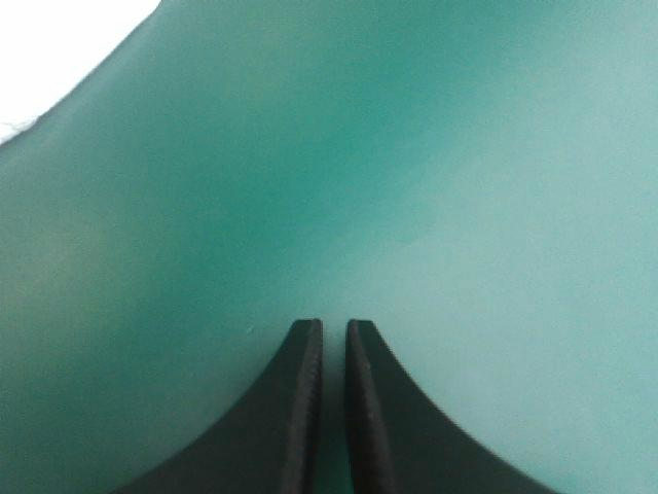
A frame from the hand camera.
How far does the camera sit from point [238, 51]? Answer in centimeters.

16.2 centimeters

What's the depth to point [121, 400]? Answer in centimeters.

12.6 centimeters

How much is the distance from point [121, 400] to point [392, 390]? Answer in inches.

3.0 inches

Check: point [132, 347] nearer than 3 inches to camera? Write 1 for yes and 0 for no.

0

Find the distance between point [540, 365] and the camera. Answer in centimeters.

12.7 centimeters

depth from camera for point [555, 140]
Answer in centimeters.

14.9 centimeters

